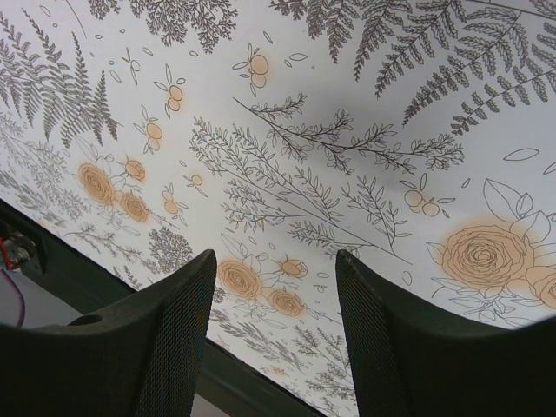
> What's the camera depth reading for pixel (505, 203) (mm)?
Somewhere near 158 millimetres.
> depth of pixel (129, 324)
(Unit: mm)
70 millimetres from the camera.
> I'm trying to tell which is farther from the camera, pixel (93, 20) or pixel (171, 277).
Pixel (93, 20) is more distant.
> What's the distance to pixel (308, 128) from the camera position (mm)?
Estimated at 181 millimetres.
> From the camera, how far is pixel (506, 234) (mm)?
It's roughly 165 millimetres from the lens.
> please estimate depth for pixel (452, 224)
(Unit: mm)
Its depth is about 175 millimetres.
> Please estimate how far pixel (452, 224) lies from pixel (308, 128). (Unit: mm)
It comes to 90 millimetres.
